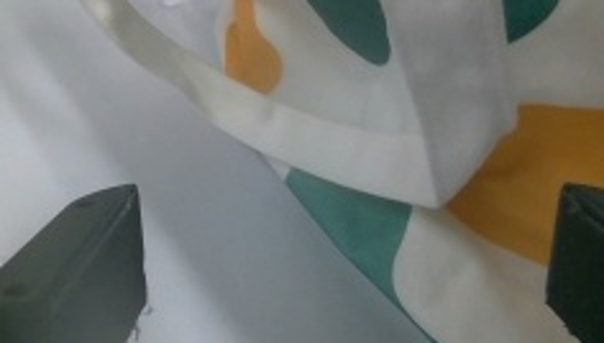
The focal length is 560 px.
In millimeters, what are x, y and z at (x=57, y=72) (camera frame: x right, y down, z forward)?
(-143, -57, 323)

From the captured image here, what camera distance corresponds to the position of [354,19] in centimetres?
21.7

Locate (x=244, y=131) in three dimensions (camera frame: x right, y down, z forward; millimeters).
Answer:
(-25, -17, 244)

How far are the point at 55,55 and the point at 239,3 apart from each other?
124mm

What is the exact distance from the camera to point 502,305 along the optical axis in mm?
189

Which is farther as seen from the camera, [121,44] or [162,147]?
[162,147]

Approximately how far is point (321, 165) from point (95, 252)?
15.0 centimetres

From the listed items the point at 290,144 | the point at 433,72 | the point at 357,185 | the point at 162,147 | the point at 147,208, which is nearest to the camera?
the point at 433,72

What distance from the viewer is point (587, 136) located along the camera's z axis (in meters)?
0.179

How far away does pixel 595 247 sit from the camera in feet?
0.282

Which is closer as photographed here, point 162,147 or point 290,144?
point 290,144

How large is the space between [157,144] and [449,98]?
186 mm

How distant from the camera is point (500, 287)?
19.2 cm

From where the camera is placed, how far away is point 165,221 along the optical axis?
0.252 metres

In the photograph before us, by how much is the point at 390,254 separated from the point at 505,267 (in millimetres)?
41

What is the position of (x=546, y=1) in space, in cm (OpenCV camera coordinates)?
(6.6, -4.6, 15.2)

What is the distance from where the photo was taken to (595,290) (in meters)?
0.086

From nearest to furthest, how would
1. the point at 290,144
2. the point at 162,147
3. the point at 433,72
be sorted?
the point at 433,72, the point at 290,144, the point at 162,147

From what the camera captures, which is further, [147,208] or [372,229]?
[147,208]

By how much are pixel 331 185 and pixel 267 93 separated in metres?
0.062

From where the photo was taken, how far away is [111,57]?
33.3 centimetres

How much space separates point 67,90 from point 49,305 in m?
0.274

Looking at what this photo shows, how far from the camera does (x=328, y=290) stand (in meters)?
0.229
